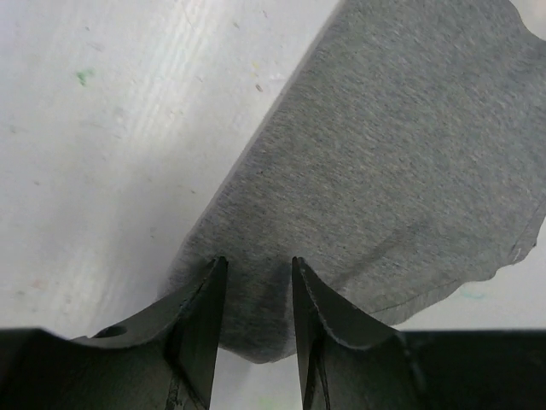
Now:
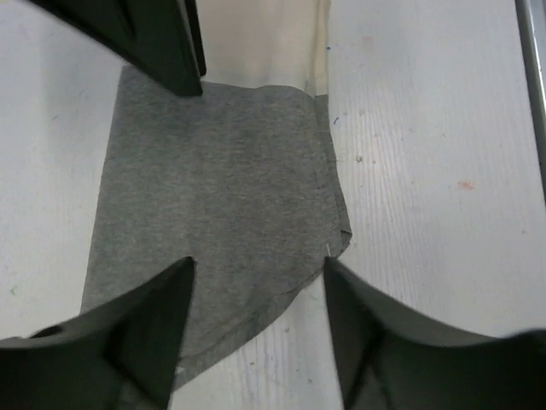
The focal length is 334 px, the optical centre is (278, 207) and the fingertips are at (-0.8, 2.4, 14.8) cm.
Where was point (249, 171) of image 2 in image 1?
[495, 132]
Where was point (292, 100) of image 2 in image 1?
out of view
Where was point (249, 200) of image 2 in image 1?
[478, 165]
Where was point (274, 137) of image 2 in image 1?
[537, 109]
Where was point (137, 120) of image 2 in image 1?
out of view
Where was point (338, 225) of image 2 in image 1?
[536, 234]
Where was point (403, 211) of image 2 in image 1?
out of view
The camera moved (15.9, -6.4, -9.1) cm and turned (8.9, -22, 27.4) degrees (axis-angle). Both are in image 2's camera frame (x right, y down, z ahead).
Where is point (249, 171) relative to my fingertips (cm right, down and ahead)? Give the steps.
Same point in image 1: (495, 132)
Lens distortion: small
Corrected for the turn = (495, 132) rotated by (-8.9, 22, -27.4) degrees = (644, 9)
Disparity in x = 644 − 249 = 395 px
Pixels from centre = 644 − 278 = 366 px
Depth = (focal length × move right − pixels from centre × move ahead) / disparity = (334 × 15.9 − 366 × (-9.1)) / 395 = (5310.6 − (-3330.6)) / 395 = 8641.2 / 395 = 21.9 cm
Right of the camera = (x − centre x) × depth / focal length = (249 − 278) × 21.9 / 334 = -1.9 cm
Down from the camera = (y − centre y) × depth / focal length = (171 − 207) × 21.9 / 334 = -2.4 cm
From the fingertips = (right, down, depth) − fingertips = (-1.9, -2.4, 21.9) − (-0.8, 2.4, 14.8) = (-1.1, -4.8, 7.1) cm
Between the fingers? no
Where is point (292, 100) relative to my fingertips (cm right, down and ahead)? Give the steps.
Same point in image 1: out of view, so can't triangulate
Estimated depth ≈ 22.8 cm
Right of the camera = (x − centre x) × depth / focal length = (292 − 278) × 22.8 / 334 = 1.0 cm
Down from the camera = (y − centre y) × depth / focal length = (100 − 207) × 22.8 / 334 = -7.3 cm
From the fingertips = (right, down, depth) − fingertips = (1.0, -7.3, 22.8) − (-0.8, 2.4, 14.8) = (1.8, -9.7, 8.0) cm
Between the fingers? no
